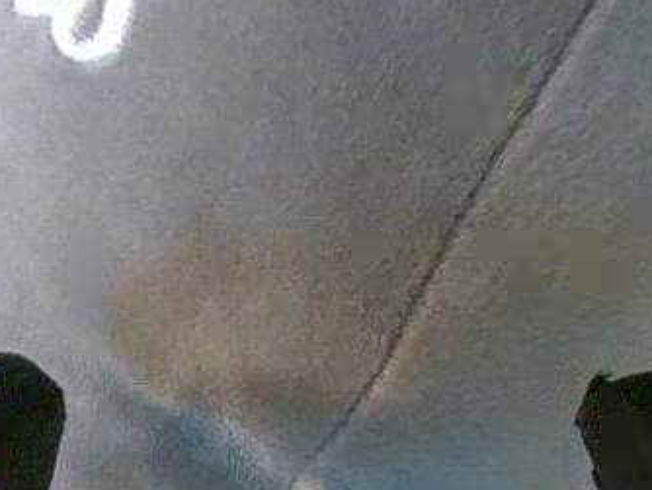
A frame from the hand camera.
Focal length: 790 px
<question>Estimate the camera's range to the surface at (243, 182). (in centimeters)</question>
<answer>10.9 centimeters</answer>
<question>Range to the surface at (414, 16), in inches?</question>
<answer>3.9 inches</answer>
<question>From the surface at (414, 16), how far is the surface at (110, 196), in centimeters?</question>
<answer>5.5 centimeters</answer>
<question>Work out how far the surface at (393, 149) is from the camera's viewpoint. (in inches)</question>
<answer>3.9 inches</answer>
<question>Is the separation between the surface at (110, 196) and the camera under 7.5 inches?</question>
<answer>Yes</answer>
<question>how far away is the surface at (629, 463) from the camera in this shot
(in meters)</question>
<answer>0.092 meters</answer>
